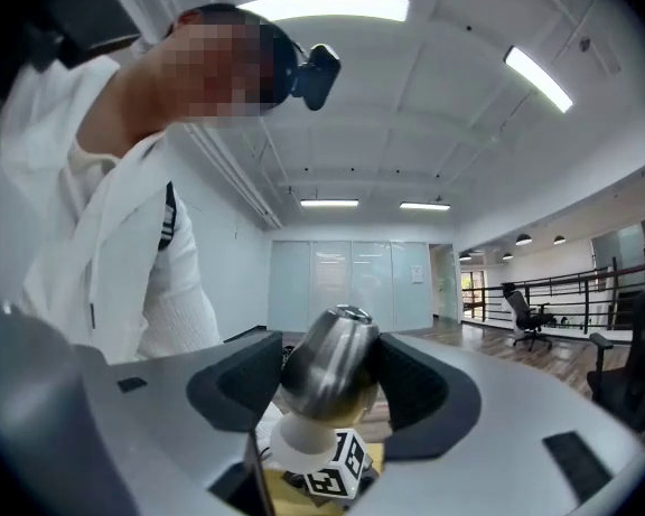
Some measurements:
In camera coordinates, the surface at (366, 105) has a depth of 198.9 centimetres.
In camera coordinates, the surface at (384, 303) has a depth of 412.6 centimetres.
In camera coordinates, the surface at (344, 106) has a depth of 204.2 centimetres.
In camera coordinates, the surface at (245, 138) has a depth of 245.8 centimetres.
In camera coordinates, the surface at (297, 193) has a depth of 417.3 centimetres.
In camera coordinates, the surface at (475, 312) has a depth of 389.9 centimetres.
